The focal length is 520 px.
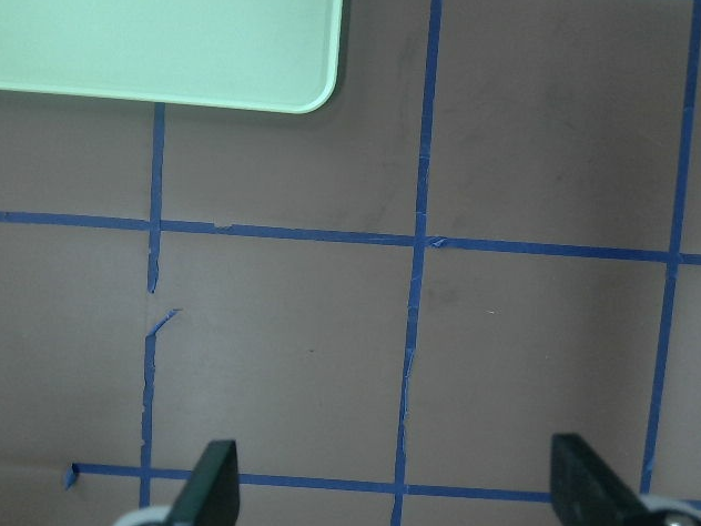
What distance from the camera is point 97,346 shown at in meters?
0.485

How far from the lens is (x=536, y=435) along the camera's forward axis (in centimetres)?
49.3

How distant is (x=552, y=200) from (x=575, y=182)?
0.026 m

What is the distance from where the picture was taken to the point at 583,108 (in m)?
0.466

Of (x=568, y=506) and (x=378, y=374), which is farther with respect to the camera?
(x=378, y=374)

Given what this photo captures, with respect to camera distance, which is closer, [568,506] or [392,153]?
[568,506]

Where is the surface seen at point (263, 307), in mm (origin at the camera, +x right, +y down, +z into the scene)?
(-81, 42, 482)

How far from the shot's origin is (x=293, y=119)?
18.39 inches

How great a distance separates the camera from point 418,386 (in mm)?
489

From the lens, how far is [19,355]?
1.593 ft

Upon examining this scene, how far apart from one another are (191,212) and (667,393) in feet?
1.578

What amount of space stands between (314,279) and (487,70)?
9.67 inches

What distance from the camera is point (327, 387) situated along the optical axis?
489 millimetres

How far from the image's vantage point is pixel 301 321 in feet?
1.587

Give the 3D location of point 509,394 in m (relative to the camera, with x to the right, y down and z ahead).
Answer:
(0.152, 0.125, 0.490)

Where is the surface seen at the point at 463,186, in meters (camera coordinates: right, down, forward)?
(0.103, -0.070, 0.472)

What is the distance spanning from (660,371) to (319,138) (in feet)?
1.277

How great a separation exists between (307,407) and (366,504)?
11.2 cm

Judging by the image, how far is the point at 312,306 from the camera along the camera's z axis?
48.2cm

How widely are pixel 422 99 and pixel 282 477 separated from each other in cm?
38.0

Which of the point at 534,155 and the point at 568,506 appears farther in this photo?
the point at 534,155
